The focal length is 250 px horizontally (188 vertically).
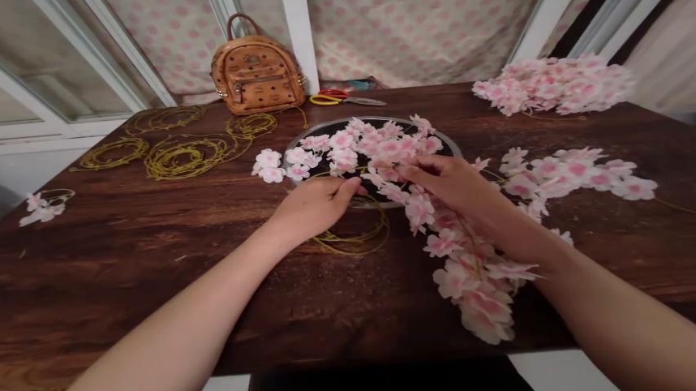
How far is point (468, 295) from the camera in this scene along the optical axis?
0.882ft

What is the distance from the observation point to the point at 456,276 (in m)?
0.275

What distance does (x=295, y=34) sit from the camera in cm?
49.6

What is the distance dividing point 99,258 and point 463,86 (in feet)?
2.885

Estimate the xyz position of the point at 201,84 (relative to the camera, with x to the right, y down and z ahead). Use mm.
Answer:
(-442, -438, 654)

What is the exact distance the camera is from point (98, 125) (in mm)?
707

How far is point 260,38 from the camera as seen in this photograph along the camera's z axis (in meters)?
0.472

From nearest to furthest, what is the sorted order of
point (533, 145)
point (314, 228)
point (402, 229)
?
point (314, 228), point (402, 229), point (533, 145)

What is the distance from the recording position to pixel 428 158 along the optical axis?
302mm

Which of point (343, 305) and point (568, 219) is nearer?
point (343, 305)

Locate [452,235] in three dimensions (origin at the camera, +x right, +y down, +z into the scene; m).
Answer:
(0.102, 0.048, 0.278)

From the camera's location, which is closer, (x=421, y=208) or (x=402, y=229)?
(x=421, y=208)

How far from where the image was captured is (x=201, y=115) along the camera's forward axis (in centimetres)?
58.0

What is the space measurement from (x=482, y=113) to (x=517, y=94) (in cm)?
7.4

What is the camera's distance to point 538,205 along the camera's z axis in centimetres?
34.7

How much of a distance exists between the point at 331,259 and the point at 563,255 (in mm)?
217

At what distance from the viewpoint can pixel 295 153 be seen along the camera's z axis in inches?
16.92

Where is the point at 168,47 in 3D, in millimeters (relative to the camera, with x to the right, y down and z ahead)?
(-470, -506, 536)

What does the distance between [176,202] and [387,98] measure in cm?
56.8

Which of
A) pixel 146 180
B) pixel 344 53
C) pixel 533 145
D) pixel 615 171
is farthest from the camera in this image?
pixel 344 53

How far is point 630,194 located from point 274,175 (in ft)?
1.592

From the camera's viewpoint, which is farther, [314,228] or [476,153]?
[476,153]

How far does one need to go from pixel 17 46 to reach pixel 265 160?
82.3 centimetres
